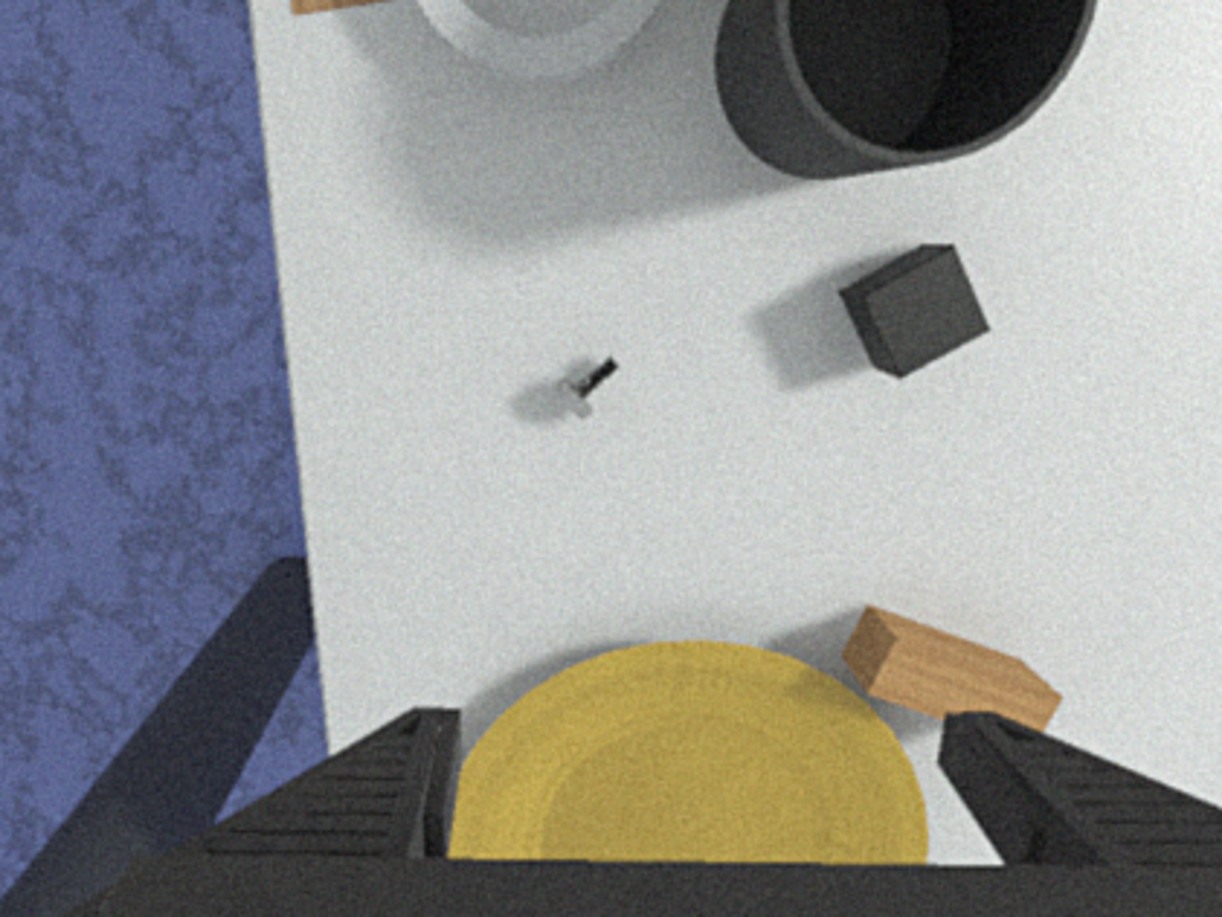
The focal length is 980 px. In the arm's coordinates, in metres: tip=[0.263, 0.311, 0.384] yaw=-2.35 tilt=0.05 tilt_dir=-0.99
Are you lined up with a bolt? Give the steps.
Bolt: pixel (584, 387)
Spot straight below the gripper: (588, 391)
Error right in the image ≈ -0.002 m
Error up in the image ≈ 0.004 m
Image right, in the arm's axes = (cos(yaw), sin(yaw)) = (cos(-2.35), sin(-2.35)) = (-0.703, -0.711)
Image up, in the arm's axes = (-sin(yaw), cos(yaw)) = (0.711, -0.703)
Move = error right × image right + error up × image up = -0.002 × (-0.703, -0.711) + 0.004 × (0.711, -0.703) = (0.004, -0.001) m
New position = tip + move = (0.263, 0.311) + (0.004, -0.001) = (0.267, 0.310) m
Length of the move = √(0.004² + (-0.001)²) = 0.004 m
Lined up (within 0.02 m)? 0.004 < 0.02, so yes
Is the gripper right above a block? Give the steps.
Block: pixel (915, 309)
Spot straight below the gripper: (588, 391)
Error right in the image ≈ 0.123 m
Error up in the image ≈ 0.035 m
Image right, in the arm's axes = (cos(yaw), sin(yaw)) = (cos(-2.35), sin(-2.35)) = (-0.703, -0.711)
Image up, in the arm's axes = (-sin(yaw), cos(yaw)) = (0.711, -0.703)
Move = error right × image right + error up × image up = 0.123 × (-0.703, -0.711) + 0.035 × (0.711, -0.703) = (-0.062, -0.112) m
New position = tip + move = (0.263, 0.311) + (-0.062, -0.112) = (0.201, 0.199) m
Length of the move = √((-0.062)² + (-0.112)²) = 0.128 m
Lined up (within 0.02 m)? 0.128 ≥ 0.02, so no
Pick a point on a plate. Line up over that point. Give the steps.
Plate: pixel (692, 767)
Spot straight below the gripper: (588, 391)
Error right in the image ≈ 0.052 m
Error up in the image ≈ -0.181 m
Image right, in the arm's axes = (cos(yaw), sin(yaw)) = (cos(-2.35), sin(-2.35)) = (-0.703, -0.711)
Image up, in the arm's axes = (-sin(yaw), cos(yaw)) = (0.711, -0.703)
Move = error right × image right + error up × image up = 0.052 × (-0.703, -0.711) + (-0.181) × (0.711, -0.703) = (-0.165, 0.090) m
New position = tip + move = (0.263, 0.311) + (-0.165, 0.090) = (0.098, 0.401) m
Length of the move = √((-0.165)² + 0.090²) = 0.188 m
Lined up to begin with (within 0.02 m)? 0.188 ≥ 0.02, so no
